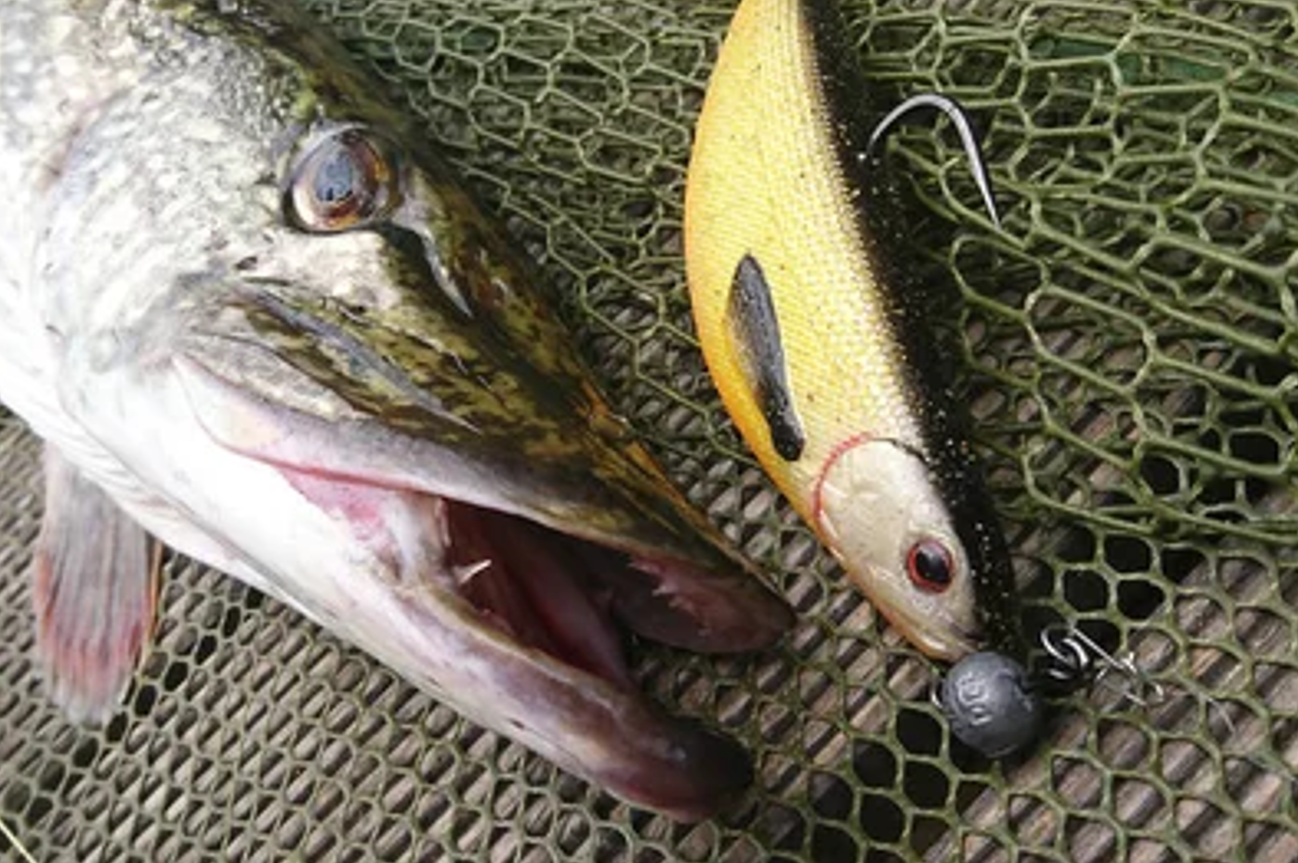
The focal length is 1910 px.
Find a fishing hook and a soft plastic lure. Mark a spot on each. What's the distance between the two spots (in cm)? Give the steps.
Fishing hook: at (1088, 667), depth ≈ 36.8 cm
Soft plastic lure: at (818, 271), depth ≈ 37.6 cm
Difference in the image plane ≈ 9.2 cm
Depth difference = 37.6 - 36.8 = 0.8 cm
Distance = sqrt(difference in the image plane^2 + depth difference^2) = sqrt(9.2^2 + 0.8^2) = 9.2 cm
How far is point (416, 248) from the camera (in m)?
0.407
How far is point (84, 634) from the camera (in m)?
0.479
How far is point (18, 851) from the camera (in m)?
0.464
